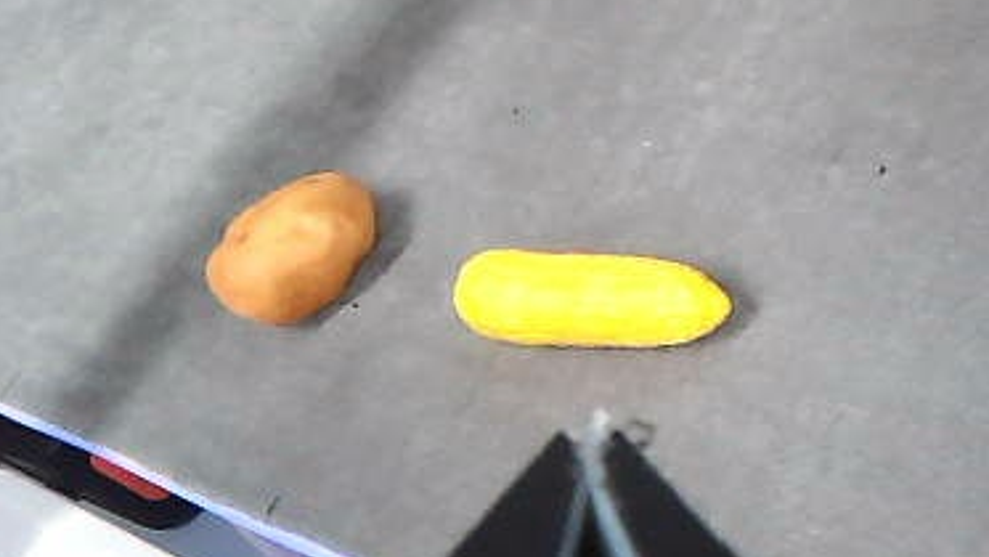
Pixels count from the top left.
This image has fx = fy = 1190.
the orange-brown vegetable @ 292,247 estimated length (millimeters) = 92
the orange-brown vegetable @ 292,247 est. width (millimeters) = 63
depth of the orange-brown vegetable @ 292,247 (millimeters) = 599
